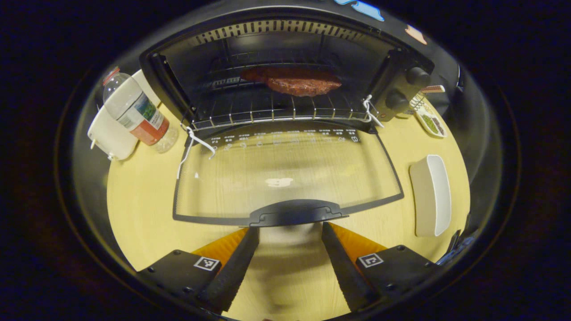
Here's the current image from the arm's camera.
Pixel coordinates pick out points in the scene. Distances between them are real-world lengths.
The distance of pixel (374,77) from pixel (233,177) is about 0.221 m.
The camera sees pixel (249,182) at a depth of 0.164 m.
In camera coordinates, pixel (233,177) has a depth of 0.166 m.
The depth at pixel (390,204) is 0.153 m.
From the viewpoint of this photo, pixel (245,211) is 0.150 m away.
